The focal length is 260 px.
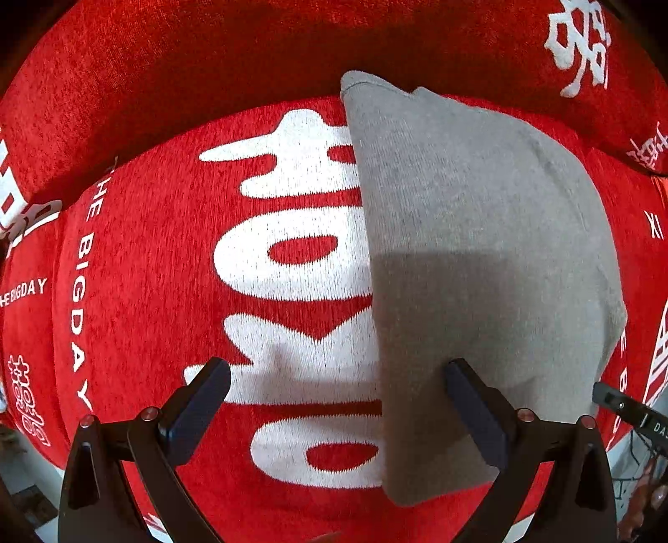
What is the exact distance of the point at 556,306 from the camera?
0.410 feet

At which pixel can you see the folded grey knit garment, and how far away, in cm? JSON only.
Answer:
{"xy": [480, 272], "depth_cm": 12.7}

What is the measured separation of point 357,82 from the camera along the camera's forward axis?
0.160m

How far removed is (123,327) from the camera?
165 mm

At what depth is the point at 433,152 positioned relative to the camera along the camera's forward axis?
0.145m

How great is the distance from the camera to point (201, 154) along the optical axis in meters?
0.199

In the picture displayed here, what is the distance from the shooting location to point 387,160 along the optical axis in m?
0.144

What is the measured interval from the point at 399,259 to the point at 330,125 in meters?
0.149

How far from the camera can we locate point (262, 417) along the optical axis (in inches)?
5.85

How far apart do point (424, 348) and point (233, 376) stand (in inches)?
4.77

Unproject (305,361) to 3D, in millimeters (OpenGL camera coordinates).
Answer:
(-19, -47, -153)

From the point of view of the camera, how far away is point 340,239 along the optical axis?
169 millimetres

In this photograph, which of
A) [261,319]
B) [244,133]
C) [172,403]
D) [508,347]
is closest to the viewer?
[172,403]

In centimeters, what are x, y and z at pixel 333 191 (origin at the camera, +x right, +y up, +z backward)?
(-0.2, 6.7, -17.9)

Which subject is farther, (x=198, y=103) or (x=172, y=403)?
(x=198, y=103)

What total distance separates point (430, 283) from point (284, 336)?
9.2 cm

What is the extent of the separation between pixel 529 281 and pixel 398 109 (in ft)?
0.491

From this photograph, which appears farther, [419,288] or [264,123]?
[264,123]
